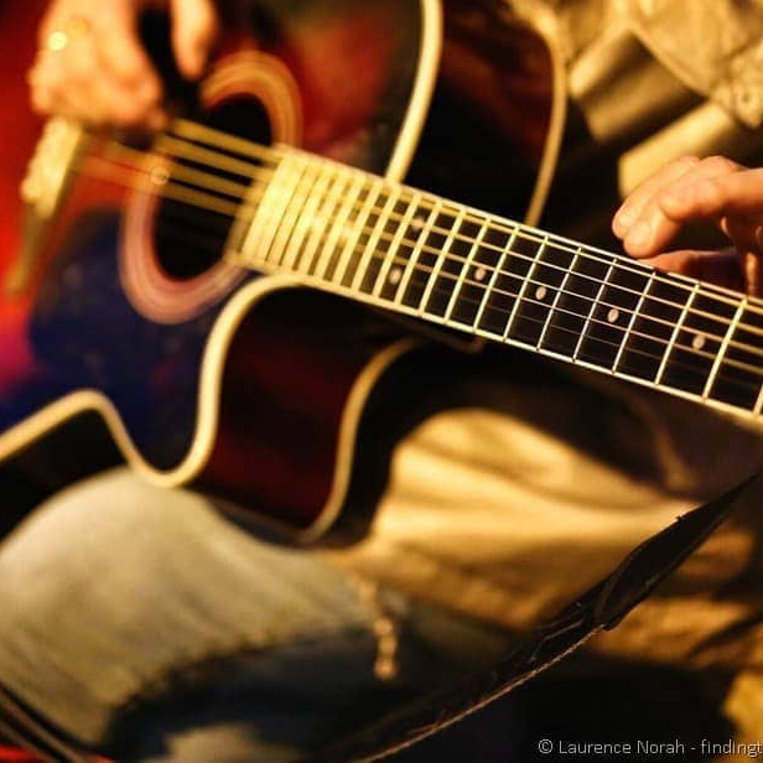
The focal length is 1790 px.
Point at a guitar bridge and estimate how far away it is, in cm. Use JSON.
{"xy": [45, 193], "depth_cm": 143.9}
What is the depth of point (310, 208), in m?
1.191
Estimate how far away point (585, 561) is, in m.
1.195
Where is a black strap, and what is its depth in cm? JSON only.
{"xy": [567, 621], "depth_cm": 99.2}
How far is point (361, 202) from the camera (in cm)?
114.4
